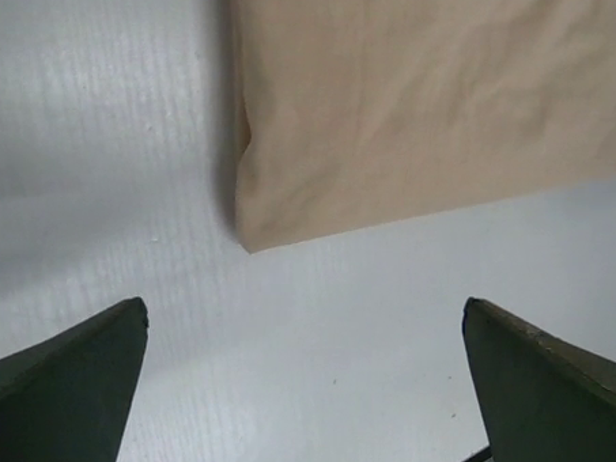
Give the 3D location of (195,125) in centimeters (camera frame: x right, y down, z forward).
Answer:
(-3.9, -3.6, 18.3)

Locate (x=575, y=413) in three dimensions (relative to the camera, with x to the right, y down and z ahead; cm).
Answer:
(4.4, 3.0, 8.7)

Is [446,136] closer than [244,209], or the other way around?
[244,209]

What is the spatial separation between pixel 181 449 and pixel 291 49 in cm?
16.0

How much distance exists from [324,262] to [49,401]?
144 mm

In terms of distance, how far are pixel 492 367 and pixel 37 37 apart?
15.0 centimetres

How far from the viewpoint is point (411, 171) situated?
0.766ft

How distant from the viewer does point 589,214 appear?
0.334 meters

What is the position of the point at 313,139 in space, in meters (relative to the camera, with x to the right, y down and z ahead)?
(0.001, -0.034, 0.202)

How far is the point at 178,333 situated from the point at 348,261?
79 millimetres

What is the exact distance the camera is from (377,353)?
0.261 meters

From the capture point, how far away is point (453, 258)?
272 mm

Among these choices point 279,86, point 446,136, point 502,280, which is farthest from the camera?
point 502,280

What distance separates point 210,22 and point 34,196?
78 mm

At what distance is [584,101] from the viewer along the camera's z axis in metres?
0.288

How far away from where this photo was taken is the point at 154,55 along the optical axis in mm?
170

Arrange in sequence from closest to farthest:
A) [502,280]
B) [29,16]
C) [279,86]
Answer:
[29,16] → [279,86] → [502,280]

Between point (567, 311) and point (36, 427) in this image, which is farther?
point (567, 311)

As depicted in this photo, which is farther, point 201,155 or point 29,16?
point 201,155

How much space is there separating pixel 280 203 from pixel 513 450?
0.392ft

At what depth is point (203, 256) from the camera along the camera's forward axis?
0.643ft

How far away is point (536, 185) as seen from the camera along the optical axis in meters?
0.287

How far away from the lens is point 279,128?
0.628 feet
